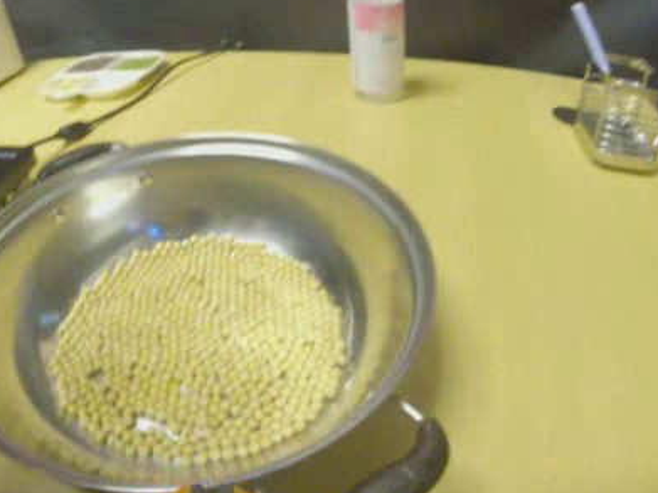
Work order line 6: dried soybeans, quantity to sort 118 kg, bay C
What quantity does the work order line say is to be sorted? The work order line says 118 kg is to be sorted.
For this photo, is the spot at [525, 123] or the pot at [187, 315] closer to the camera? Should be the pot at [187, 315].
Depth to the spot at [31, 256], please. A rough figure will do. Roughly 0.31 metres from the viewpoint.
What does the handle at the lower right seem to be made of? It seems to be made of black plastic.
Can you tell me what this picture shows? A shiny metal pan holding a layer of small, round, pale yellow beads or beans sits on a yellow surface, with a few other items behind it.
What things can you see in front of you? Metal pan, small round yellow pieces, pink and white container, black cable, white tray, wire holder
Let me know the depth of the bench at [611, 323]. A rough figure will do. Somewhere near 0.34 metres.
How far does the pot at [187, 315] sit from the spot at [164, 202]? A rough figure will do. Best guess: 0.10 metres.
